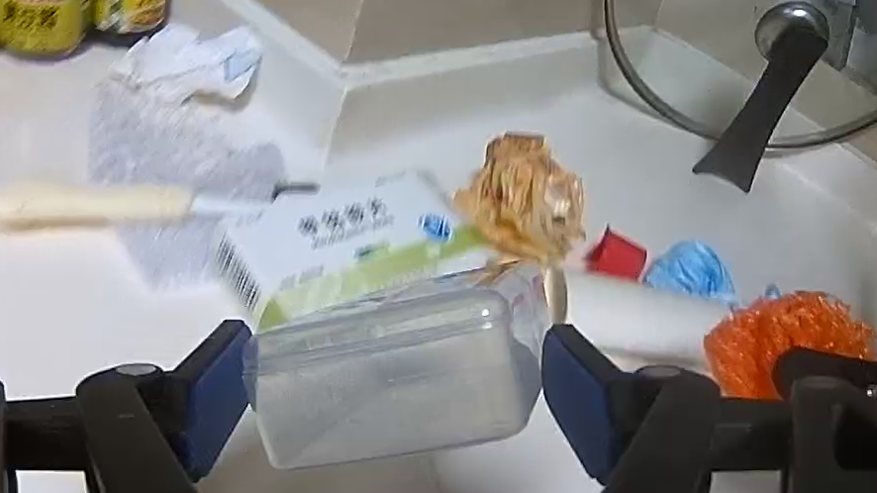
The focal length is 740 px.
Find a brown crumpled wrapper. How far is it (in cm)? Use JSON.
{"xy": [523, 198], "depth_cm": 40.9}
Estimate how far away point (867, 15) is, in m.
0.639
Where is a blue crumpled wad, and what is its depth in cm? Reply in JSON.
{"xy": [694, 274], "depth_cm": 41.0}
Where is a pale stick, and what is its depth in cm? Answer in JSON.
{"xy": [92, 206], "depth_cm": 32.9}
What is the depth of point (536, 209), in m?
0.409
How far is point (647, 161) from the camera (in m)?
0.597
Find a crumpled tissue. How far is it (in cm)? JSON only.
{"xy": [190, 59], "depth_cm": 43.0}
